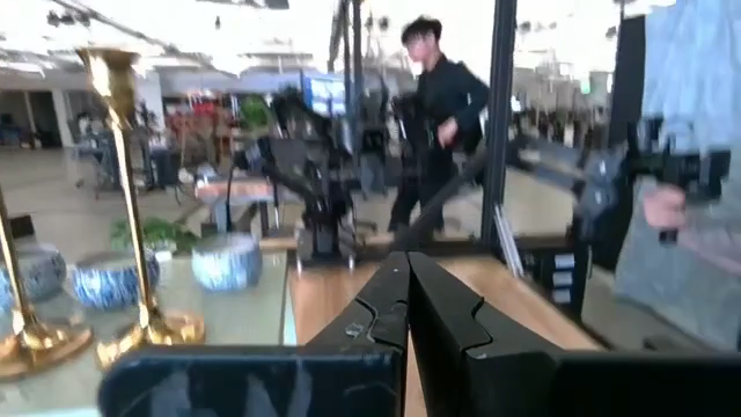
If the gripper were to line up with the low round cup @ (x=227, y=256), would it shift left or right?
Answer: left
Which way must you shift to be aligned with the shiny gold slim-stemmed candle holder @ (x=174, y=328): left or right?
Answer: left
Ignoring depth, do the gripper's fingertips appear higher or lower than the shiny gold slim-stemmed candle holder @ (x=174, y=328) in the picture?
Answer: higher
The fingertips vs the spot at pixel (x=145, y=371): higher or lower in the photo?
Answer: higher
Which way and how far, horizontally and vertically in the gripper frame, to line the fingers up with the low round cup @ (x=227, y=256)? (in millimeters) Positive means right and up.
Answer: -138, -92
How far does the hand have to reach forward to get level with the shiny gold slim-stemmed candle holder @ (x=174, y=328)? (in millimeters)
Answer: 123
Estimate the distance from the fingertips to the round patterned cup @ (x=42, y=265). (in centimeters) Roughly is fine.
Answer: 36
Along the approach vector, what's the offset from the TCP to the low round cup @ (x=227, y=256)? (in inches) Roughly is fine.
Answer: 8
